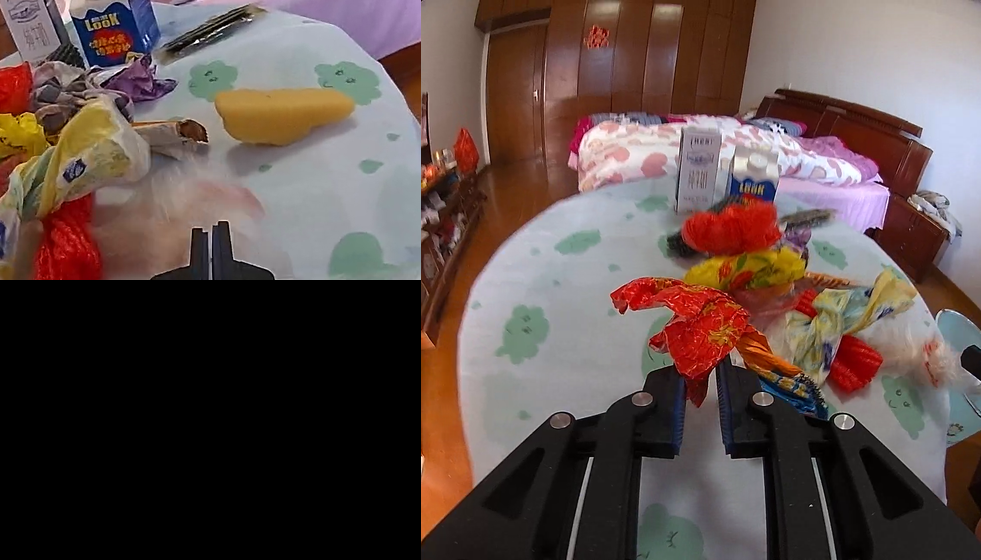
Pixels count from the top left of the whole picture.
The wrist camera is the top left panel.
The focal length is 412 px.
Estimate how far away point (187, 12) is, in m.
0.502
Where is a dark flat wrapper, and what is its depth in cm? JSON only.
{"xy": [215, 28], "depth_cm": 41.0}
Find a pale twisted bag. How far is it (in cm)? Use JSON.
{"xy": [76, 164], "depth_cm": 19.0}
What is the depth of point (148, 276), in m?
0.195
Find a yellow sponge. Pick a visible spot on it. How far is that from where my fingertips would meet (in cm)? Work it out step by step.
Where the fingertips would meet: pixel (205, 248), depth: about 12.9 cm
Yellow sponge: pixel (281, 111), depth: about 24.0 cm
Ahead = object depth - fingertip depth = 24.0 - 12.9 = 11.1 cm
Right of the fingertips: about 4.6 cm
Down from the fingertips: about -5.0 cm
Distance = sqrt(ahead^2 + right^2 + down^2) = sqrt(11.1^2 + 4.6^2 + (-5.0)^2) = 13.0 cm
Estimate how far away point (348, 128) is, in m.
0.247
